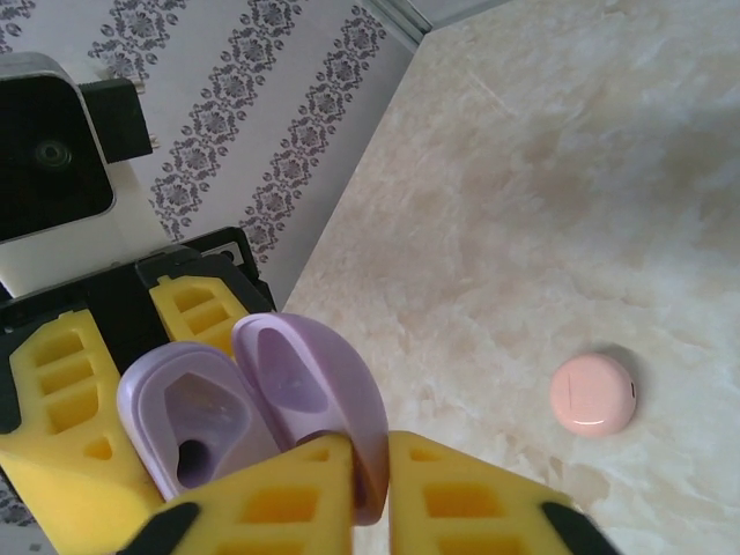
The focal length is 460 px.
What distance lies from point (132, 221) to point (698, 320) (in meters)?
0.286

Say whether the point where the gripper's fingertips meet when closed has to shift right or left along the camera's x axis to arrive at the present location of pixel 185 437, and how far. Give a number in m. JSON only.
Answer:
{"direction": "left", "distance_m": 0.035}

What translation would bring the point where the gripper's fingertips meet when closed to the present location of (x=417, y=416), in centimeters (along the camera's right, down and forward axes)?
(4.0, 8.0, 29.8)

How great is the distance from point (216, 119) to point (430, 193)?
0.359m

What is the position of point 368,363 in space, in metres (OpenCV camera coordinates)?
(-0.002, 0.085, 0.478)

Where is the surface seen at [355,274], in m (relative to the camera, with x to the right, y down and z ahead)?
(-0.019, -0.010, 0.576)

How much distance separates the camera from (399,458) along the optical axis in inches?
3.03

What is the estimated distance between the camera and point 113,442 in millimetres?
90

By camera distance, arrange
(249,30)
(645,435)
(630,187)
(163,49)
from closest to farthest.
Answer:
(645,435) → (630,187) → (163,49) → (249,30)

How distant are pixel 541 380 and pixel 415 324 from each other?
15.3 centimetres

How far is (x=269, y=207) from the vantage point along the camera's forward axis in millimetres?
733

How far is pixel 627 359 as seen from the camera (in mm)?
274

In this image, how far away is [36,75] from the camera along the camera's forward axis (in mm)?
111

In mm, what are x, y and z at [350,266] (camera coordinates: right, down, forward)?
(-25, -21, 592)

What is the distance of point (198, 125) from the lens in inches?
25.84

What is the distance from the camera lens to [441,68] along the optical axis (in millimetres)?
616

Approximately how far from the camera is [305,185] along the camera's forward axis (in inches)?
29.55

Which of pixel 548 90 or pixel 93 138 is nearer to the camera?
pixel 93 138

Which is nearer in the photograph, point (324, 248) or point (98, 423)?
point (98, 423)

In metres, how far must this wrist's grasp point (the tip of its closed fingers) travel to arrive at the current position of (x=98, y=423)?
0.057

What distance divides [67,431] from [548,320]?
0.996 ft

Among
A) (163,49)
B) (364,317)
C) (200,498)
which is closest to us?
(200,498)

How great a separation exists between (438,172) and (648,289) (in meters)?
0.287

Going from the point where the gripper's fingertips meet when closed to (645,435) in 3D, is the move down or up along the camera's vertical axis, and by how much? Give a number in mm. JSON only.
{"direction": "down", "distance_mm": 49}

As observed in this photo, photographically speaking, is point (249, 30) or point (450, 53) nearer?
point (450, 53)

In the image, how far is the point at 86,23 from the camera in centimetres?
56.9

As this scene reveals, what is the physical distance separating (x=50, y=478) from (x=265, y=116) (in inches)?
26.89
